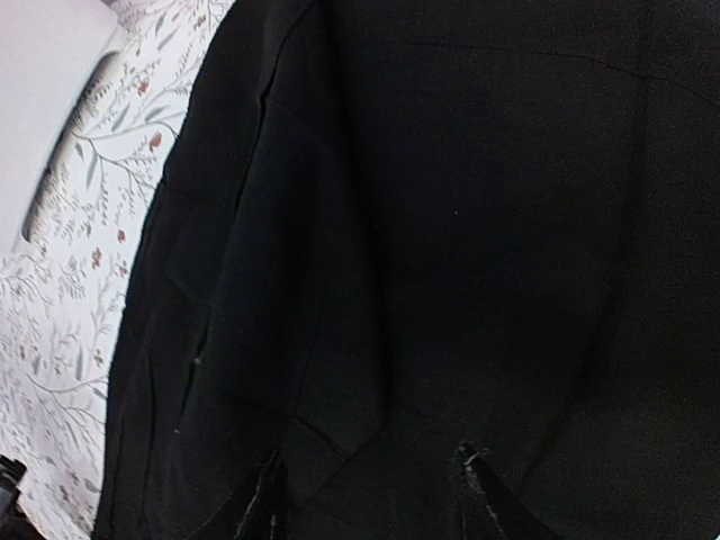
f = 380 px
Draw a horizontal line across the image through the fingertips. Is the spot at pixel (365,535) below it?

Yes.

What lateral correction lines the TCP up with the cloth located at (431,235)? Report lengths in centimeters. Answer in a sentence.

Centering the tool tip on the cloth located at (431,235) calls for a sideways translation of 2.8 cm to the right.

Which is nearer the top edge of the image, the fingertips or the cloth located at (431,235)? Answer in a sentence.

The cloth located at (431,235) is closer to the top edge than the fingertips.

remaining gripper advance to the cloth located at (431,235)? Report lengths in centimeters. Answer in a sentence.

The forward offset of the cloth located at (431,235) from the gripper's fingertips along the gripper's axis is 8.4 cm.

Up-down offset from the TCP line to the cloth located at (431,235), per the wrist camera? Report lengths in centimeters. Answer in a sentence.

In tool coordinates, the vertical delta from the gripper's pointing axis to the cloth located at (431,235) is 3.3 cm up.

